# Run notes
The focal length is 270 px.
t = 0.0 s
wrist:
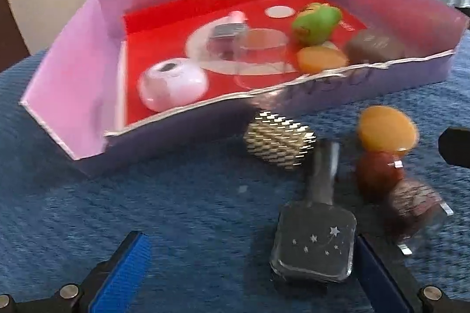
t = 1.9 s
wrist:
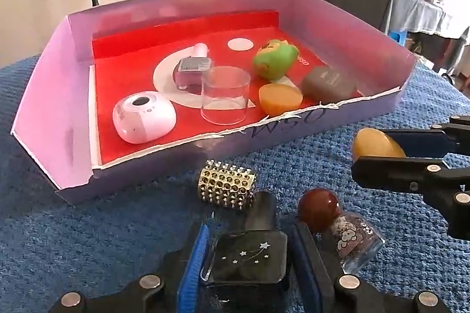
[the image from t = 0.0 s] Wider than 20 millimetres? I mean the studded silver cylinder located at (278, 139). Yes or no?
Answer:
Yes
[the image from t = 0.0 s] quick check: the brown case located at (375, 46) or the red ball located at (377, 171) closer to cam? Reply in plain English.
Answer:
Looks like the red ball.
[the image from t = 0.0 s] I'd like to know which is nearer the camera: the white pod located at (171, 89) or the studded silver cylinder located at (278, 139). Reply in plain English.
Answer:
That would be the studded silver cylinder.
